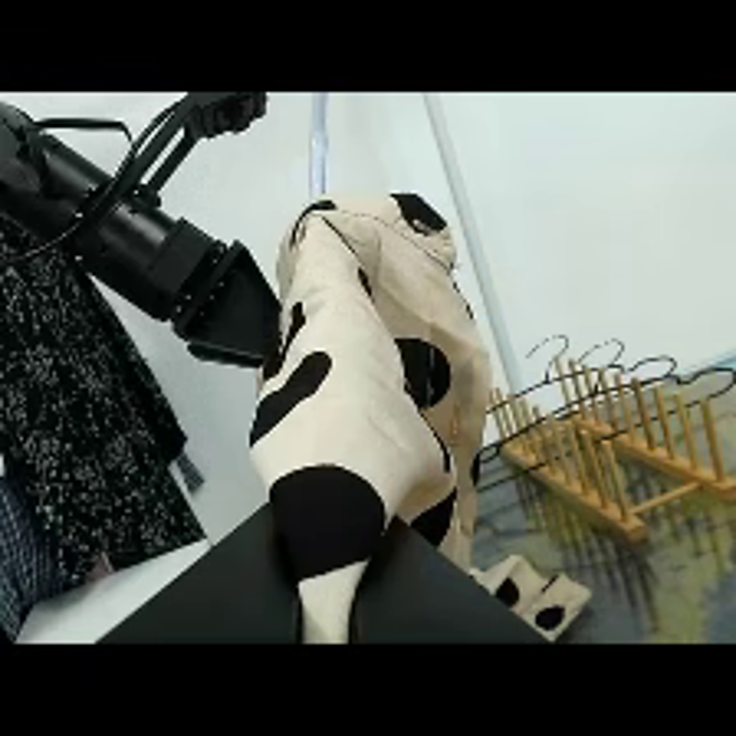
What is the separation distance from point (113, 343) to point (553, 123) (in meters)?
0.853

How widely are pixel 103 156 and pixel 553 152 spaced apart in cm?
71.8

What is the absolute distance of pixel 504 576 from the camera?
0.670 m

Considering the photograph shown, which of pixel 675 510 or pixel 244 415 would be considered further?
pixel 244 415

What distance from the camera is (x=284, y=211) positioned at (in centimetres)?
127.0

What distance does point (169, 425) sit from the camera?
4.897 ft

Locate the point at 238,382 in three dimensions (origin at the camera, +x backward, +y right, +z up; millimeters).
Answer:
(-1469, -158, 48)

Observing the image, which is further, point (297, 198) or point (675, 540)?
point (297, 198)

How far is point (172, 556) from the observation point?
3.898 ft

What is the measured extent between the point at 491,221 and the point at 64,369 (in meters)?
0.706

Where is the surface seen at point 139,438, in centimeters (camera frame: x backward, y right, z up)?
(-133.8, -31.9, -5.5)

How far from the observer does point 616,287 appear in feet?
4.001

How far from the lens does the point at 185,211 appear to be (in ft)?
4.193

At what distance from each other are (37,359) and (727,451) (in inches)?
35.56

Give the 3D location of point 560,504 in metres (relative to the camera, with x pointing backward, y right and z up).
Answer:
(-0.852, 0.272, -0.110)

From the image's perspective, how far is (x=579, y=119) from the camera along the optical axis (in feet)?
3.800

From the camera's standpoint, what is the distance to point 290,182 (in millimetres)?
1254

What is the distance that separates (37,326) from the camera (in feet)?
3.646

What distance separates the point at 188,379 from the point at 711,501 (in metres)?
0.989

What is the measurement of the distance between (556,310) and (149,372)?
76.4 centimetres

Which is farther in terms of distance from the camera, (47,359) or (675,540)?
(47,359)
